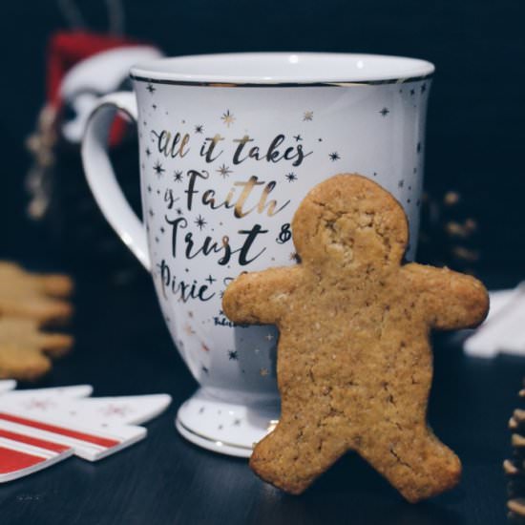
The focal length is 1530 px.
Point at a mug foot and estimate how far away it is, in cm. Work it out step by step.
Location: (225, 423)
Edges: (175, 420), (274, 425)
Size in pixels = sqrt((274 - 175)^2 + (425 - 420)^2) = 99 px
True size: about 3.0 cm
Distance = focal length * true size / size in pixels = 1530 * 3.0 / 99 = 46.4 cm
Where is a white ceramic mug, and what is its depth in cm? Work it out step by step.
Location: (248, 196)
Edges: (177, 425), (305, 55)
Size in pixels = sqrt((305 - 177)^2 + (425 - 55)^2) = 392 px
True size: about 11.1 cm
Distance = focal length * true size / size in pixels = 1530 * 11.1 / 392 = 43.3 cm
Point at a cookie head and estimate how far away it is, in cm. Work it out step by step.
Location: (350, 225)
Edges: (293, 220), (408, 232)
Size in pixels = sqrt((408 - 293)^2 + (232 - 220)^2) = 116 px
True size: about 3.1 cm
Distance = focal length * true size / size in pixels = 1530 * 3.1 / 116 = 40.9 cm
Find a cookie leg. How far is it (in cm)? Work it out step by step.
Location: (412, 461)
Edges: (364, 440), (458, 480)
Size in pixels = sqrt((458 - 364)^2 + (480 - 440)^2) = 102 px
True size: about 2.7 cm
Distance = focal length * true size / size in pixels = 1530 * 2.7 / 102 = 40.5 cm
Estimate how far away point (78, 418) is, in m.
0.465
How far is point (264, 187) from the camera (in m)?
0.427
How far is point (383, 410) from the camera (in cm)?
41.1
